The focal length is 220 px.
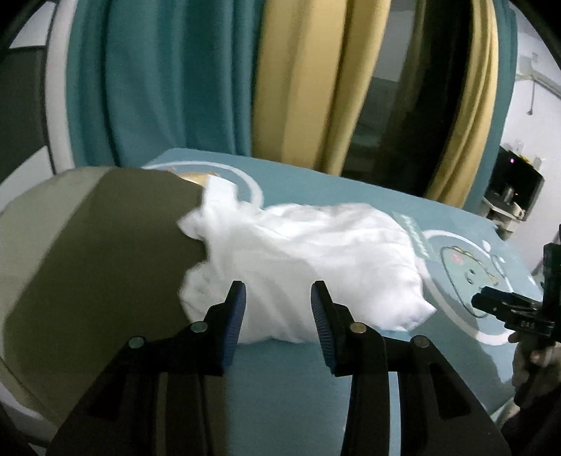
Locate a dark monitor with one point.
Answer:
(517, 182)

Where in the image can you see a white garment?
[309, 260]

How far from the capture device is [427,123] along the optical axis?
0.881m

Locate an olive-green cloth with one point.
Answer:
[98, 246]

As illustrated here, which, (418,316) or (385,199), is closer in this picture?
(418,316)

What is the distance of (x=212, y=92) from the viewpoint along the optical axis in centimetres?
43.2

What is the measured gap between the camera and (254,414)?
0.138 metres

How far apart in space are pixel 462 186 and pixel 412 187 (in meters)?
0.337

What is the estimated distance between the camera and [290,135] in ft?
1.768

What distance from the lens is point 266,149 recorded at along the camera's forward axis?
1.930 feet

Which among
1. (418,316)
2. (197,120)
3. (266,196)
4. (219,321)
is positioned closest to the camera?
(219,321)

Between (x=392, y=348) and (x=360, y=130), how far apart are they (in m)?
1.300

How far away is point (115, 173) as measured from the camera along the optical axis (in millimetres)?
272

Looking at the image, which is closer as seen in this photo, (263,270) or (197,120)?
(263,270)

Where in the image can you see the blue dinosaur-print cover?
(288,380)

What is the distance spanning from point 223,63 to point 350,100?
0.316m

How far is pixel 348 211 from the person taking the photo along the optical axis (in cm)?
30.1

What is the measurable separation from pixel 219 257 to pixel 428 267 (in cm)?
35.3

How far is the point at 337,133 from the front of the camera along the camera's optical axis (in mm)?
521

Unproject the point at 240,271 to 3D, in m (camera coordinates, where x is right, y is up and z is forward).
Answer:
(-0.036, -0.039, 0.189)

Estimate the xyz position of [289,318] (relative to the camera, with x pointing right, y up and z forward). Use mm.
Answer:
(8, -77, 177)
